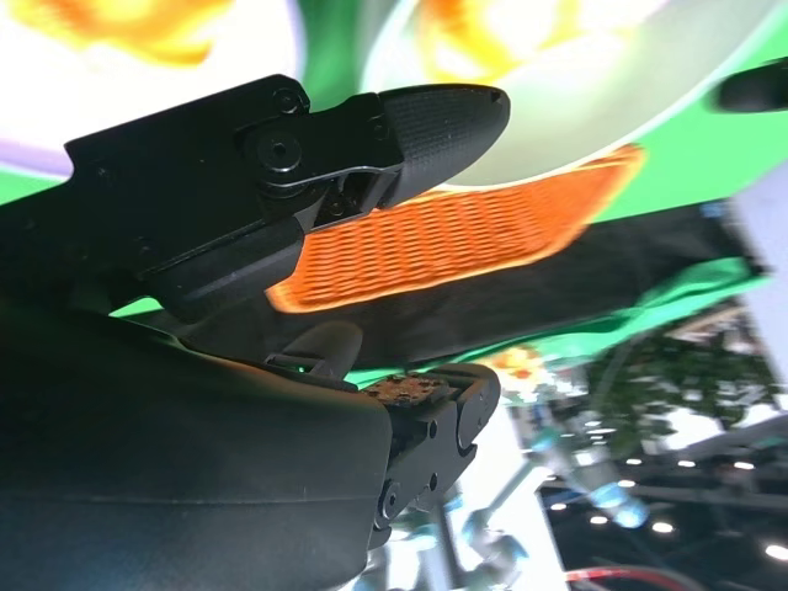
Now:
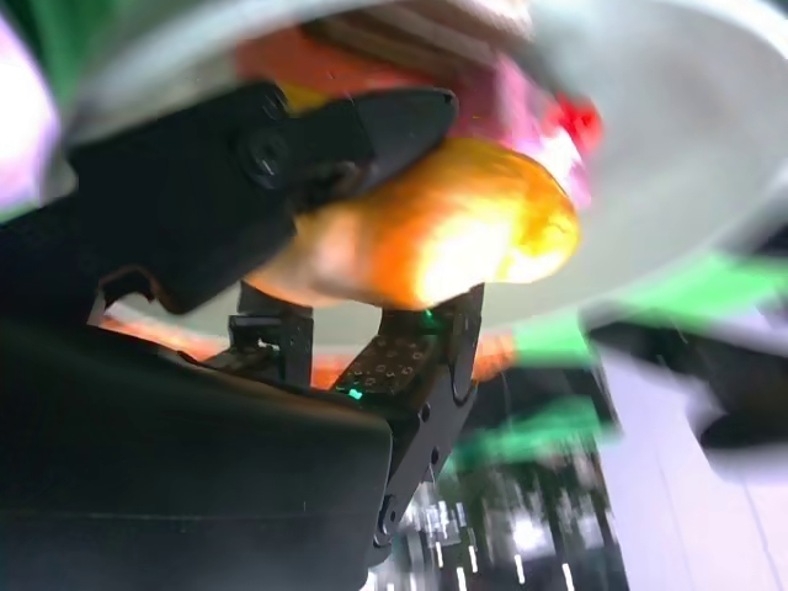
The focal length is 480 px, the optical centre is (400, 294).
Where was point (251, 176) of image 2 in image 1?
on the gripper
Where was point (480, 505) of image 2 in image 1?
[631, 411]
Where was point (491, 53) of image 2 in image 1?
out of view
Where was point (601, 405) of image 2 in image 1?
[746, 264]
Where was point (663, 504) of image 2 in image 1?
out of view
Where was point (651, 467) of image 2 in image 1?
out of view
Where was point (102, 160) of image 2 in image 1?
on the gripper
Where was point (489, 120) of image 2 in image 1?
out of view
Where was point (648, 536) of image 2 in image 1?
out of view
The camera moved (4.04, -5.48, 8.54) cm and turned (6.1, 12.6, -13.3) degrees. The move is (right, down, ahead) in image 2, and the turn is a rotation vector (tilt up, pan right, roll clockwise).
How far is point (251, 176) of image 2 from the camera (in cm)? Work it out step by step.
In image 1: it moves with the camera, so can't triangulate
Depth by eye ≈ 7.3 cm
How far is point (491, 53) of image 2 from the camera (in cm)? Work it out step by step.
In image 1: out of view, so can't triangulate
Depth by eye ≈ 15.5 cm
